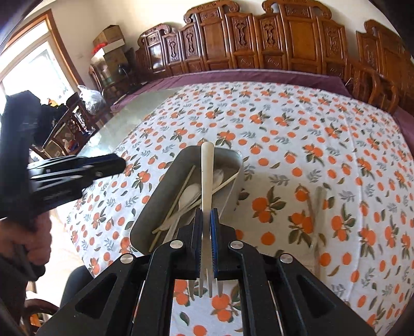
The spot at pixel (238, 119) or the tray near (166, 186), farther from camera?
The spot at pixel (238, 119)
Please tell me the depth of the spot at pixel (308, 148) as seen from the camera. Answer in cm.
28.4 centimeters
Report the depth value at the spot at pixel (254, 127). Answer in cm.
36.5 centimeters
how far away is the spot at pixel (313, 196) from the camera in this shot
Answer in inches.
8.8 inches
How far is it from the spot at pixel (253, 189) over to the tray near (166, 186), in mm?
152 millimeters
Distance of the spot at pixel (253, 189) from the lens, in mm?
265 millimeters
